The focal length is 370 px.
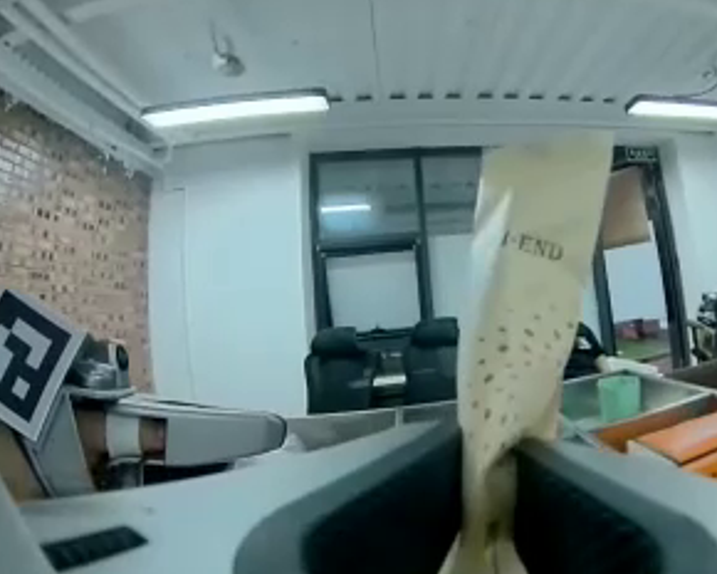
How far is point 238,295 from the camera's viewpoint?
3090mm

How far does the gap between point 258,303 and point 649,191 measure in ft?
12.586

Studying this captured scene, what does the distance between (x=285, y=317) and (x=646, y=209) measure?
355.4 centimetres

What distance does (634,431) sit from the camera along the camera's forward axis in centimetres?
34.4

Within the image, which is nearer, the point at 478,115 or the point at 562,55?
the point at 562,55

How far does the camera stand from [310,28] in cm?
200.1

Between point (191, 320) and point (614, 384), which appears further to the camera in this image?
point (191, 320)

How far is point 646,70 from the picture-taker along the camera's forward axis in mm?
1975

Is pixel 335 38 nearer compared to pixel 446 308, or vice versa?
pixel 335 38

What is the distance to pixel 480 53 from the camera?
214.2cm

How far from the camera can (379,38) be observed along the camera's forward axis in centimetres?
207.7

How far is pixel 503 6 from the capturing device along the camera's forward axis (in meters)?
1.666

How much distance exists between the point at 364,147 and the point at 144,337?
2.492 m

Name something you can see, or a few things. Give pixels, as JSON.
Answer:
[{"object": "long tan paper toothbrush packet", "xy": [508, 357]}]

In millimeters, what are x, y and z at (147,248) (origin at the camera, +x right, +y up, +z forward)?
(-1831, 289, 3212)

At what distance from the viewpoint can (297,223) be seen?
9.968 feet

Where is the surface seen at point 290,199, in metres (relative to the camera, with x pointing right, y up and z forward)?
(-0.566, 0.697, 3.060)

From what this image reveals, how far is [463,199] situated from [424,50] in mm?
1417
